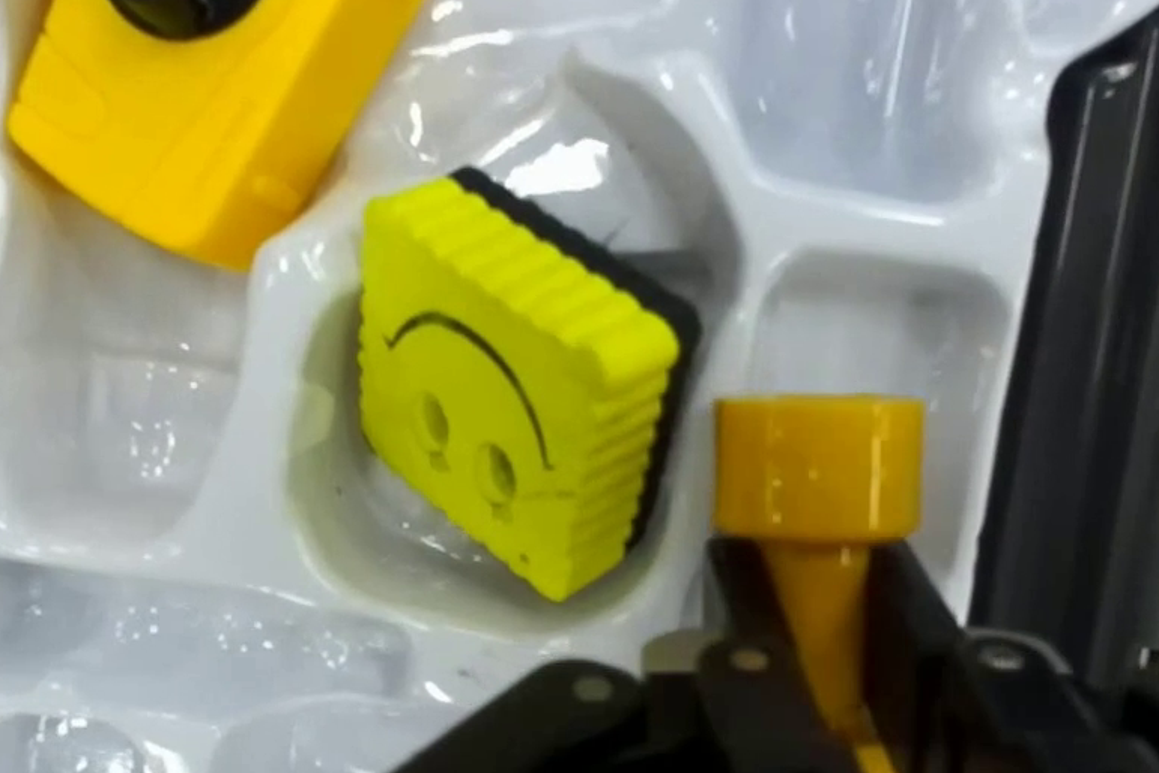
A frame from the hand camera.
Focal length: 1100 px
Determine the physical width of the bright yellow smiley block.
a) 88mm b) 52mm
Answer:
b
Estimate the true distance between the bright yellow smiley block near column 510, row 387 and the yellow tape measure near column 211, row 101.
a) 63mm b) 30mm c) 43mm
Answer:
a
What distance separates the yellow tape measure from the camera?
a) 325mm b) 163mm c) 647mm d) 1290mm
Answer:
b
